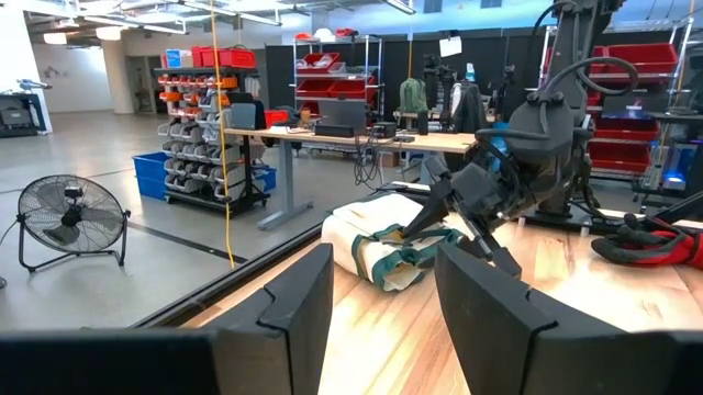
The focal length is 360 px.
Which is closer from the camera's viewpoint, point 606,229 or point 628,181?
point 606,229

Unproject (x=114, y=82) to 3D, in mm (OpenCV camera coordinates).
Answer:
(-3714, -1832, 5452)

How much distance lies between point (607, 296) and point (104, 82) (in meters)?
6.988

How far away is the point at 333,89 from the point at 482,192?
426.8 cm

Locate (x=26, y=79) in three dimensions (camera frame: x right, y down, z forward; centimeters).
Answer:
(-473.8, -175.8, 509.6)

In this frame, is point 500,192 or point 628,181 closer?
point 500,192

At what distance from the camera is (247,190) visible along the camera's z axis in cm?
319.8

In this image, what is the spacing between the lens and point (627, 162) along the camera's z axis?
3.337m

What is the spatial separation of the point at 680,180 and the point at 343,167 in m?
3.515

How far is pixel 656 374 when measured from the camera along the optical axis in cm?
3.7

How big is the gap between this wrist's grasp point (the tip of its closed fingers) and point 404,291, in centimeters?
37.2

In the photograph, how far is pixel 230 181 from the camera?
301.1 centimetres

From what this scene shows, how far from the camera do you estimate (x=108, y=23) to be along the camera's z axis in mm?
5204

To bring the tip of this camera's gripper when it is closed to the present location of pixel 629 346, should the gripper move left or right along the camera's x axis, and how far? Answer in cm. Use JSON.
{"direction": "right", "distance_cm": 2.1}

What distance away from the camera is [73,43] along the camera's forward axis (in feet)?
17.437

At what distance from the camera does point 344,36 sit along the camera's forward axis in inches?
174.78

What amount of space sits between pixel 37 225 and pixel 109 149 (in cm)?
337.2

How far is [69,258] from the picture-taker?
2.358 metres

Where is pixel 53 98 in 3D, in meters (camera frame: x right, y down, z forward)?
(-4.619, -1.577, 5.393)

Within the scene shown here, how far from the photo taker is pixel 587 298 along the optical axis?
1.474 feet

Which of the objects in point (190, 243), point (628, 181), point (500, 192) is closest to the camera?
point (500, 192)

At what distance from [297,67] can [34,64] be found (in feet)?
13.020

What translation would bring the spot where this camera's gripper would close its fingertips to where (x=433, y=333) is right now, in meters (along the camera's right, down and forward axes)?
(0.075, 0.124, 0.275)

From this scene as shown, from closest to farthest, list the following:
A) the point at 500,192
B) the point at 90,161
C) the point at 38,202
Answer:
the point at 500,192 → the point at 38,202 → the point at 90,161

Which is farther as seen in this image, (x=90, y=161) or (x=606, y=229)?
(x=90, y=161)

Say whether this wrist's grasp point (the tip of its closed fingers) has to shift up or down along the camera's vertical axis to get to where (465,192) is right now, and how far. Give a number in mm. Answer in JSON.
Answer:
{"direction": "up", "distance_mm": 29}

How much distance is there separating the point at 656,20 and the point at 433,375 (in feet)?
14.256
